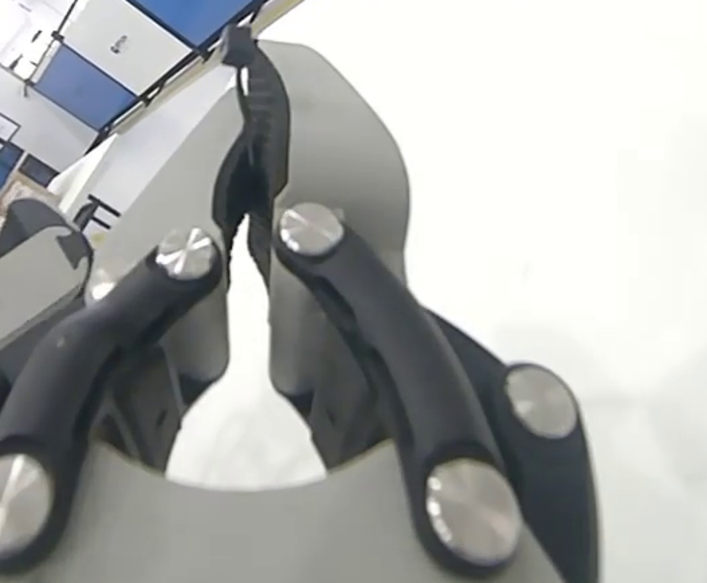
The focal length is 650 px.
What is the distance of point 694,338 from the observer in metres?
0.199

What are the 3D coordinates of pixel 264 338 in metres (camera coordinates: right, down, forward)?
(-0.052, 0.022, 0.385)

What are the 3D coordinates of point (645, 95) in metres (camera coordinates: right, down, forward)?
(0.116, -0.080, 0.247)

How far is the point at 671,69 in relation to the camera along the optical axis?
0.243 m

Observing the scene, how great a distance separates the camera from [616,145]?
24.8 centimetres

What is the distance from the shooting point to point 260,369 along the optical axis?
37.0 cm

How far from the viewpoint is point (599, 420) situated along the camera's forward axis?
0.210 metres

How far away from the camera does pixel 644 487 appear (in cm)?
19.4

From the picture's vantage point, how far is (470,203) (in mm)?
297

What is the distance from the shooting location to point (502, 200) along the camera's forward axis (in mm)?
283

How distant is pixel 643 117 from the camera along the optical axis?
0.244 meters

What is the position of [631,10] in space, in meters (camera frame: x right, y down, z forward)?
(0.129, -0.130, 0.272)
